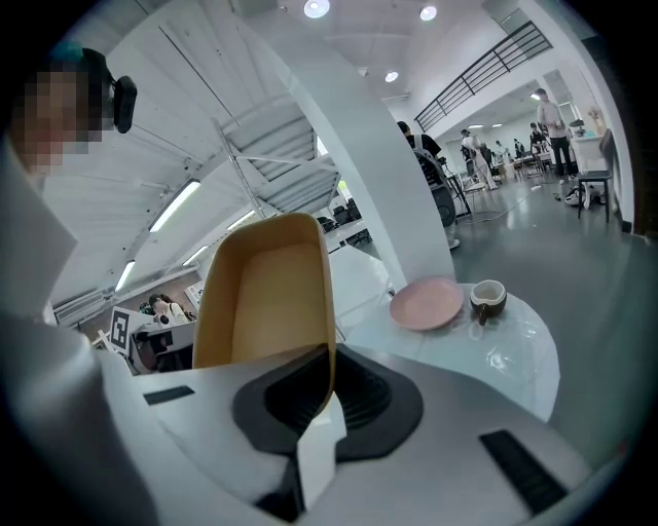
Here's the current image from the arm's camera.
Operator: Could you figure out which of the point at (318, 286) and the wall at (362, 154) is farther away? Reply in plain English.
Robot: The wall at (362, 154) is the farther one.
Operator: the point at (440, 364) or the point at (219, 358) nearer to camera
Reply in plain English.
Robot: Closer: the point at (219, 358)
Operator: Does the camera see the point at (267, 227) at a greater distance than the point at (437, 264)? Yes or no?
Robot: no
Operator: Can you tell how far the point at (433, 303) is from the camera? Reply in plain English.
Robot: Estimated at 17.7 in.
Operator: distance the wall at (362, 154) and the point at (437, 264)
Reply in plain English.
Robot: That's roughly 20.8 in.
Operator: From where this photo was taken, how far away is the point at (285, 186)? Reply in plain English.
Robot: Roughly 34.3 in.
